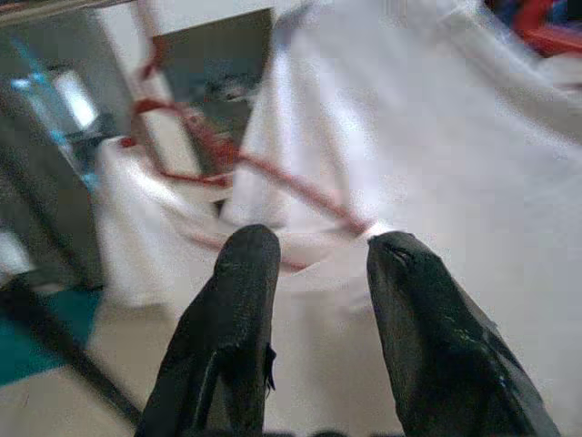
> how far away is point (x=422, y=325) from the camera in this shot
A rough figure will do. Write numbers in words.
Seven centimetres
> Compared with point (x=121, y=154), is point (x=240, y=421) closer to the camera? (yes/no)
Yes
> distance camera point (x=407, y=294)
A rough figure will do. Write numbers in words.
Seven centimetres
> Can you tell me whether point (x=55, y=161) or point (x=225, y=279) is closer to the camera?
Point (x=225, y=279)
